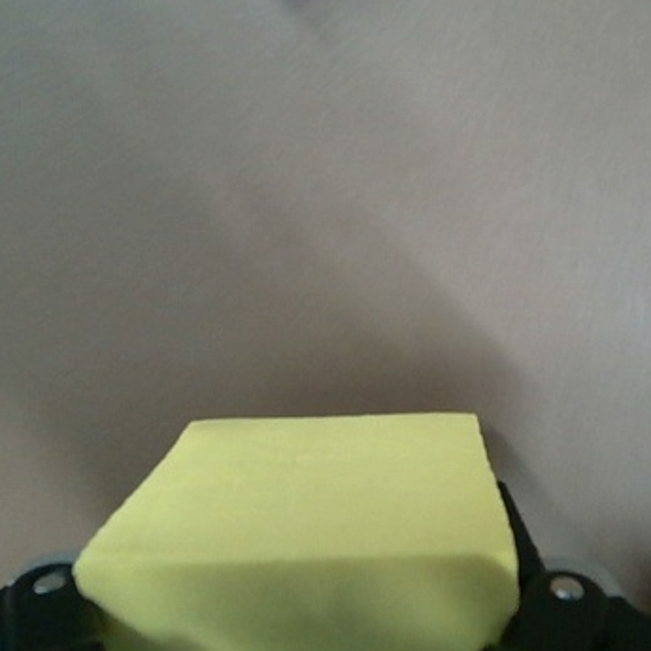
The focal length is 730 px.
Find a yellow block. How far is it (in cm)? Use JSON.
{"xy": [293, 559], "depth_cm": 10.4}
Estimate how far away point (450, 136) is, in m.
0.16
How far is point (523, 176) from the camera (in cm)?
16.2
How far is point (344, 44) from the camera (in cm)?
16.2
